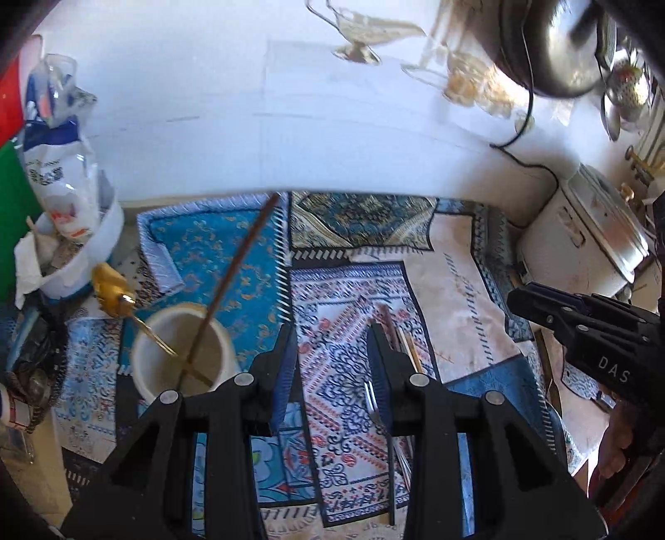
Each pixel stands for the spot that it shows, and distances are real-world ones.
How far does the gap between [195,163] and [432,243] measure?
40.0cm

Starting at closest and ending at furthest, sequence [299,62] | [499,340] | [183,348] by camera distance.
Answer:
[183,348]
[299,62]
[499,340]

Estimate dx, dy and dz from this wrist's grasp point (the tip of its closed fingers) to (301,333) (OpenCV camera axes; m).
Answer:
(-0.037, 0.043, 0.161)

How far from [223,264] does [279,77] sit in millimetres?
247

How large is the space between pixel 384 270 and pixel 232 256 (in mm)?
217

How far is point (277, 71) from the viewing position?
8.37 inches

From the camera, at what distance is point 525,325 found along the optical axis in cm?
35.9

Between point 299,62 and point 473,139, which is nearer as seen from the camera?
point 299,62

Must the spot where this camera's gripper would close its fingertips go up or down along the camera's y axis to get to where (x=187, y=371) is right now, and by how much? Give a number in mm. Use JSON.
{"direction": "down", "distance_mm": 58}

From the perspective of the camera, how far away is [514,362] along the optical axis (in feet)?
1.002

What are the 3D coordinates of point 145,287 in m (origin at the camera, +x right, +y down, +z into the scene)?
(-0.252, 0.026, 0.274)

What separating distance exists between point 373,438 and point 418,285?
22.5cm

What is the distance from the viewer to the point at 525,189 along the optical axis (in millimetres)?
384

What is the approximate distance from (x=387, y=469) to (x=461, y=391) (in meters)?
0.140

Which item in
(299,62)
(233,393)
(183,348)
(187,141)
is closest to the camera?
(233,393)

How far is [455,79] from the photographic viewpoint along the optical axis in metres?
0.227

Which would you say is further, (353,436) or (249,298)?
(249,298)

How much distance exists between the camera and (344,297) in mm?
331

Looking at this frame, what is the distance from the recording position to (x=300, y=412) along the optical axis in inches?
9.30

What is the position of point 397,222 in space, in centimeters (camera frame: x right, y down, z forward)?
(10.7, -7.6, 41.2)

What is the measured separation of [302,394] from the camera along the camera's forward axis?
249 mm

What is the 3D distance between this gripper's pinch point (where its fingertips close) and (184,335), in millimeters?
141

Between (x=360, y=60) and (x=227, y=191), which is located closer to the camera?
(x=360, y=60)

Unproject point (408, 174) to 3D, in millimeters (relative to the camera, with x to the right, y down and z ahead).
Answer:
(113, -139, 354)

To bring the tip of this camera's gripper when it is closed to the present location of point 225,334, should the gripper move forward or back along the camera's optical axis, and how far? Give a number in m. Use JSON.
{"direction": "forward", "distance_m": 0.054}

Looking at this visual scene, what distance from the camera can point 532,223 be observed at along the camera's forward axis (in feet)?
1.372

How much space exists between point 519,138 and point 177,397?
0.491 m
